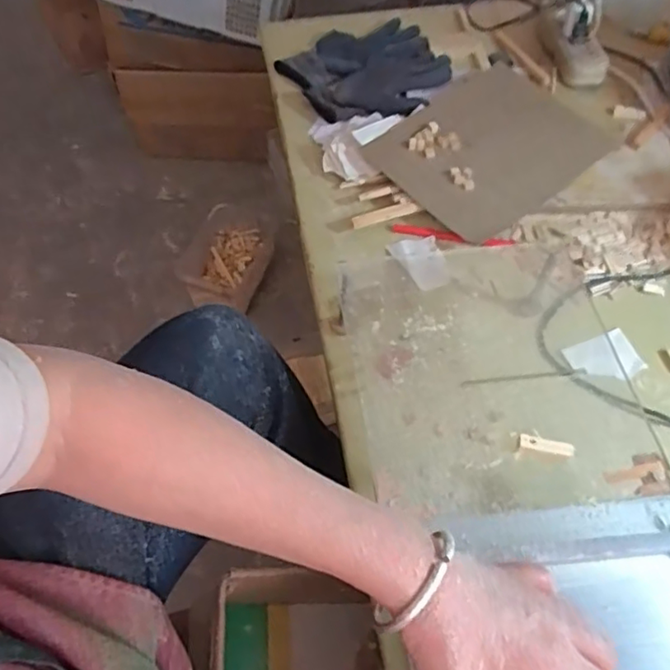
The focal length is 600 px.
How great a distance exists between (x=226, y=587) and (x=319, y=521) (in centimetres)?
29.9

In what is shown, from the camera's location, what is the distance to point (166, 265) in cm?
144.4

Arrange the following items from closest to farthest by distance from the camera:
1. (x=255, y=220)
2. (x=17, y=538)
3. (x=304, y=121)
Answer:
1. (x=17, y=538)
2. (x=304, y=121)
3. (x=255, y=220)

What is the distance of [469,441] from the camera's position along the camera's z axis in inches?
18.46

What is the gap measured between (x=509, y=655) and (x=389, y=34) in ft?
2.667

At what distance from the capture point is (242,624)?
696 mm

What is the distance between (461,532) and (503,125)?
55.1 cm

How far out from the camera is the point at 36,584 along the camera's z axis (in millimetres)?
412

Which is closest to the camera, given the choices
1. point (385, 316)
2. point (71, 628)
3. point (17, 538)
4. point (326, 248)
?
point (71, 628)

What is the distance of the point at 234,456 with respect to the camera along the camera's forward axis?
0.319 m

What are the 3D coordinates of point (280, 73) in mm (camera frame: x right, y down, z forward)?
(-78, -357, 828)

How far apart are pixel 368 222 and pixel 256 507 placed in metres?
0.449

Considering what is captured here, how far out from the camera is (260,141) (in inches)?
60.14

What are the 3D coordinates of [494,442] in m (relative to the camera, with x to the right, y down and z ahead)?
(0.122, 0.084, 0.469)

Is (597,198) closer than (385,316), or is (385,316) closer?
(385,316)

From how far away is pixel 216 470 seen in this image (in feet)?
1.021

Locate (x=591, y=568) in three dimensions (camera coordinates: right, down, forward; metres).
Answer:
(0.177, 0.163, 0.423)

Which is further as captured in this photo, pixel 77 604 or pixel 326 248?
pixel 326 248

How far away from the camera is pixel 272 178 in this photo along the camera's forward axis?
64.87 inches

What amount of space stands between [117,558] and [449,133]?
1.961 ft

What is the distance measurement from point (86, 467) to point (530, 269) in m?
0.539

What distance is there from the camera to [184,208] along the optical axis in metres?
1.567
